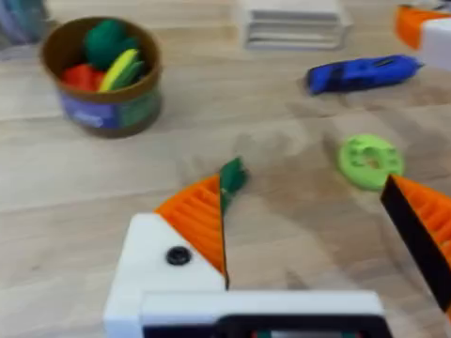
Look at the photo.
The screwdriver at pixel <364, 72> lies at roughly 55 centimeters from the camera.
The screwdriver at pixel <364, 72> is roughly 5 centimeters across.
From the viewpoint of this photo, the vegetable at pixel <231, 176> is 43 centimeters away.
